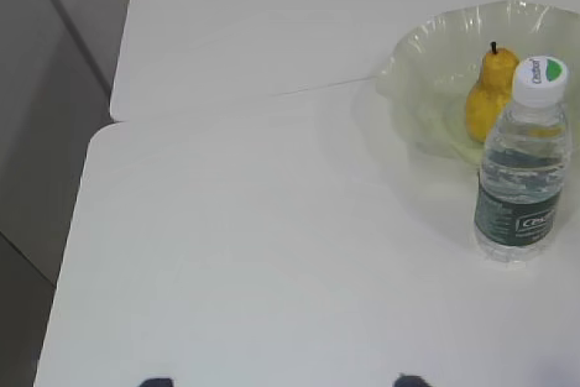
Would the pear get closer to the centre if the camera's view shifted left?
No
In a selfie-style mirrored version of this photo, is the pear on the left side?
Yes
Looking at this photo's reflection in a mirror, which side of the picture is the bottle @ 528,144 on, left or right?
Left
